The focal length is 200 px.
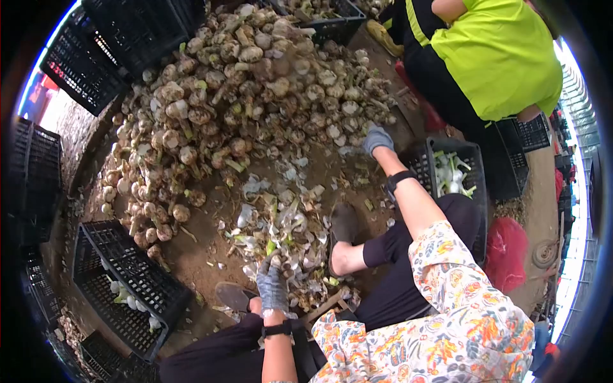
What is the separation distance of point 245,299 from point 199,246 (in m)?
0.232

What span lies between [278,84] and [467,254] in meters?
0.531

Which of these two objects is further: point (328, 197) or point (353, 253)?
point (328, 197)

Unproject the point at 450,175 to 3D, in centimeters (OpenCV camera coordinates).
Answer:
(48.4, -6.2, 52.3)

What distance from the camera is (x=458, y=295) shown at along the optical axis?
0.168 m

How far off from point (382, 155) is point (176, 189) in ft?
1.888

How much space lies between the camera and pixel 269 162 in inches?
24.51

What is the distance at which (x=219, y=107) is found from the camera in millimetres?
470

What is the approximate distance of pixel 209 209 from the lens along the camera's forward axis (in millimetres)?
575

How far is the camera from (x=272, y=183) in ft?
2.011

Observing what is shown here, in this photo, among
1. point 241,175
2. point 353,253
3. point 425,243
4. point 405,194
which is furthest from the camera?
point 241,175

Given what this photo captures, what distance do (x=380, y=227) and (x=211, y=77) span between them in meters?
0.703

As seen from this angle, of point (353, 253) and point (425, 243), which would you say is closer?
point (425, 243)

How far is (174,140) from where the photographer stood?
0.397 meters

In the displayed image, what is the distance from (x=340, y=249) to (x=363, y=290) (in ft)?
0.802

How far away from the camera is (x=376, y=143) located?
433 millimetres

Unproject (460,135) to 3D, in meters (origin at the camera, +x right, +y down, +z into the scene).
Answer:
(0.771, -0.293, 0.717)

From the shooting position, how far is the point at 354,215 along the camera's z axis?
629 millimetres

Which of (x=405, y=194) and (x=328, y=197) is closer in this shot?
(x=405, y=194)

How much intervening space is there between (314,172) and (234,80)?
378 millimetres

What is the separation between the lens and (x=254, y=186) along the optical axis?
1.980 ft

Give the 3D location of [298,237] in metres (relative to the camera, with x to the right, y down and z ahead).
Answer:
(-0.022, 0.133, 0.595)

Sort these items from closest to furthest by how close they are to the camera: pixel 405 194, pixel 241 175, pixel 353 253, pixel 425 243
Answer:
pixel 425 243, pixel 405 194, pixel 353 253, pixel 241 175
